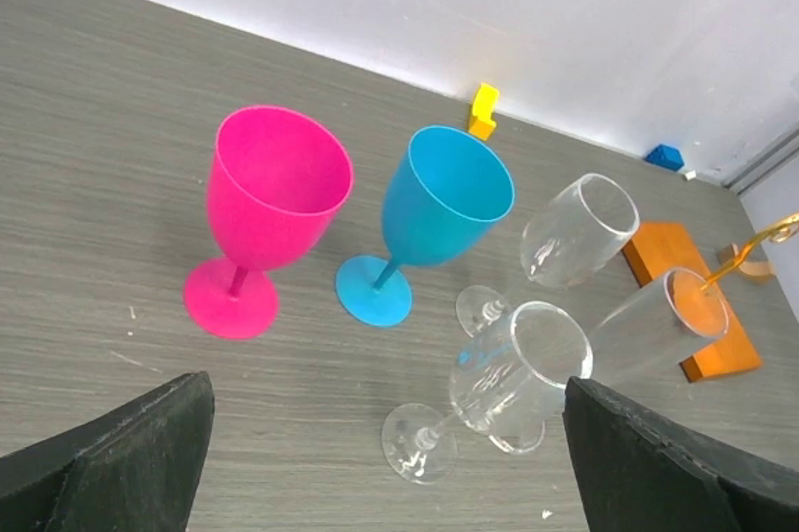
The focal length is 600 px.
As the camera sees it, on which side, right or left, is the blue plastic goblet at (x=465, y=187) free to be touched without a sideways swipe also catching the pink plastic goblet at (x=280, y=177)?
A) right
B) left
A) right
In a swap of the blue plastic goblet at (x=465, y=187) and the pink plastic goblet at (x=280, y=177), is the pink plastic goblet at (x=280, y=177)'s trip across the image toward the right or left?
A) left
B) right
B) right
